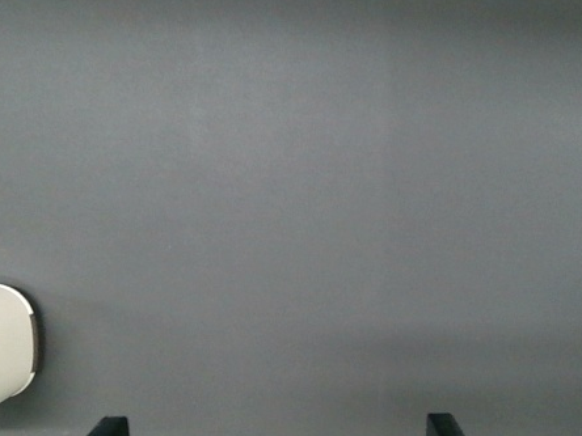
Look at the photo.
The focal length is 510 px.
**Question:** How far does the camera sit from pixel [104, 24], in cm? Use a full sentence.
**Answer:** Looking through the camera, pixel [104, 24] is about 58.6 centimetres away.

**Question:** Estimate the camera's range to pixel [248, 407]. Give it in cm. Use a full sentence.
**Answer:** The range from the camera to pixel [248, 407] is 59.0 centimetres.

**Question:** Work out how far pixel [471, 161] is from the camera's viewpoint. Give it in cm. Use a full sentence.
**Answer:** The distance between the lens and pixel [471, 161] is 56.6 centimetres.

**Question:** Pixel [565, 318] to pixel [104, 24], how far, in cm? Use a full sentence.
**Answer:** A straight line from pixel [565, 318] to pixel [104, 24] would be 61.9 centimetres long.

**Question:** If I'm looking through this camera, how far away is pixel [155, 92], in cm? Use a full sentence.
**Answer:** Seen from the camera, pixel [155, 92] lies at a depth of 58.5 centimetres.

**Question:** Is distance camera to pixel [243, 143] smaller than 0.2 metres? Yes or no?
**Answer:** no

